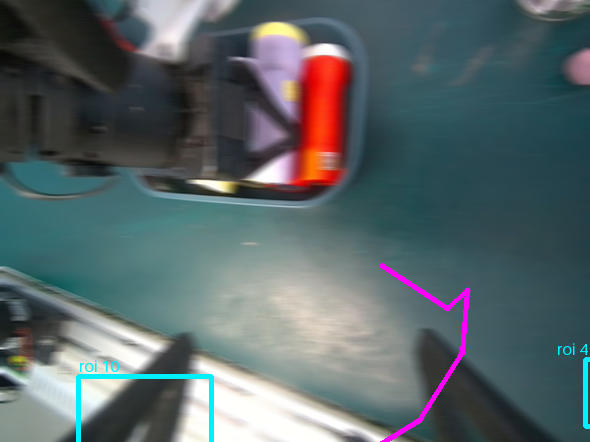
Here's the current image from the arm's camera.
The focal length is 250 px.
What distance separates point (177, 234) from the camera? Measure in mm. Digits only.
325
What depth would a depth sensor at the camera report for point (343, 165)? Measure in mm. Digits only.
236
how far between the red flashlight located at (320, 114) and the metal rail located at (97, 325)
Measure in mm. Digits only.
392
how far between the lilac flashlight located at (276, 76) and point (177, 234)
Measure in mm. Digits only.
223
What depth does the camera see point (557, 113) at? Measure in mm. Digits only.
220
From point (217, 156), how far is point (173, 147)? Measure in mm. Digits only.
28
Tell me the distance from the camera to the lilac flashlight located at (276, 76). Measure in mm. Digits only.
209
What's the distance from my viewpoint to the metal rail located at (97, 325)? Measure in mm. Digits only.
348
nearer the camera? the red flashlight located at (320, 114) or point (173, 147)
point (173, 147)
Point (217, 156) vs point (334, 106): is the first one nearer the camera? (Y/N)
Y
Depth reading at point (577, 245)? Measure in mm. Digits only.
211
